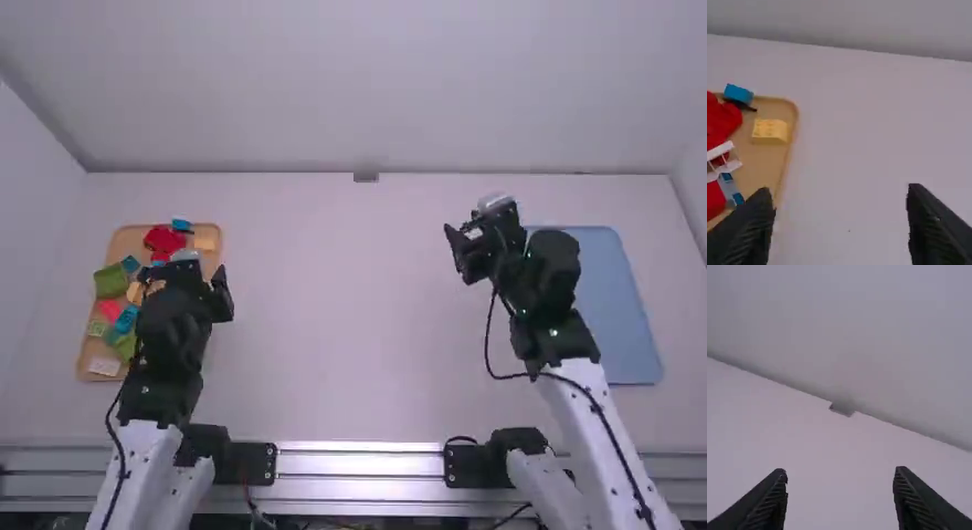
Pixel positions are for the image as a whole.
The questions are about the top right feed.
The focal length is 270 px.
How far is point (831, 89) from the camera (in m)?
0.466
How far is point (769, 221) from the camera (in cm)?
9.3
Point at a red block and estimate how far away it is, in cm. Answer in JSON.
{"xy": [707, 202], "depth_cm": 29.8}
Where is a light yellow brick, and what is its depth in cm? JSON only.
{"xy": [770, 131], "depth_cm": 37.6}
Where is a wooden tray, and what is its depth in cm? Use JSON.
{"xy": [787, 142], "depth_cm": 38.5}
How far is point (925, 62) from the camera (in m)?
0.529
